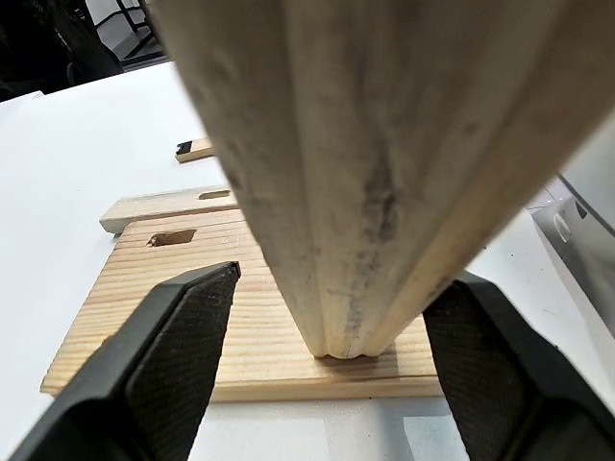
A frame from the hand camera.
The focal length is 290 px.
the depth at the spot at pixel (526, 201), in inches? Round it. 2 in
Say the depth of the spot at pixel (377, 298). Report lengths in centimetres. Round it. 7 cm
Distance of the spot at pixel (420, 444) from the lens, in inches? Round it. 5 in
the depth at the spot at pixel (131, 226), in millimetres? 251 mm
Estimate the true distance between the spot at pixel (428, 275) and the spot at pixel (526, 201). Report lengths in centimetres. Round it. 2 cm
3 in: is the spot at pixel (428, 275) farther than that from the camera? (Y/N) N
